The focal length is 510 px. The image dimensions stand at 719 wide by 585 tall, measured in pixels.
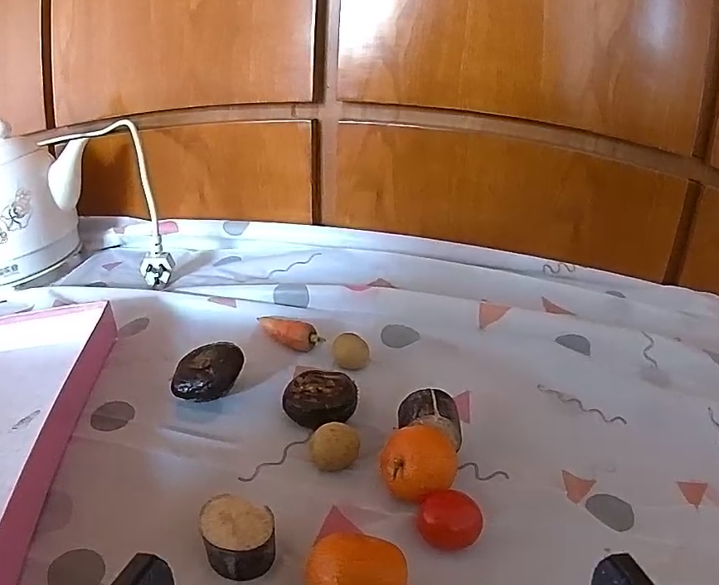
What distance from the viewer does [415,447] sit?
239 millimetres

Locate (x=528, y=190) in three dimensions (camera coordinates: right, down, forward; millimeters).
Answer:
(167, -108, 490)

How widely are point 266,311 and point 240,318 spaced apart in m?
0.022

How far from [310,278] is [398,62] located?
0.757 feet

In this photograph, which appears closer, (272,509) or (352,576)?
(352,576)

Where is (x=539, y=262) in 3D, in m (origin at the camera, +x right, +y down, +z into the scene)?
(0.181, -0.036, 0.499)

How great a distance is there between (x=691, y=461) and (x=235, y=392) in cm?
30.7

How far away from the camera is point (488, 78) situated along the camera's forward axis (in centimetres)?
45.6

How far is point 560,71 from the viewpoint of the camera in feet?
1.429

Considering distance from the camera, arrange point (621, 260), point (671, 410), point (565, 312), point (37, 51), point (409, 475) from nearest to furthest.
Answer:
1. point (409, 475)
2. point (671, 410)
3. point (565, 312)
4. point (621, 260)
5. point (37, 51)

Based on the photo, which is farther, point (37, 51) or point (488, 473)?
point (37, 51)

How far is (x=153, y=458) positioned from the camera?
26.1cm

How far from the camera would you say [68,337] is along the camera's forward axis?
37.1 centimetres

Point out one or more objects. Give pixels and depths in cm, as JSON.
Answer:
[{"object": "small red tomato", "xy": [449, 518], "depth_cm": 21.2}, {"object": "shallow pink-rimmed tray", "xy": [62, 407], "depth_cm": 26.2}, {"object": "carrot", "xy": [288, 333], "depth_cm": 37.2}]

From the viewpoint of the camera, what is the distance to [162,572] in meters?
0.095

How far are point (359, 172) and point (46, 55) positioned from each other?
1.523 feet

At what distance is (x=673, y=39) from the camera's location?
38.8 centimetres

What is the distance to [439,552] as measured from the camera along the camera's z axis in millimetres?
213
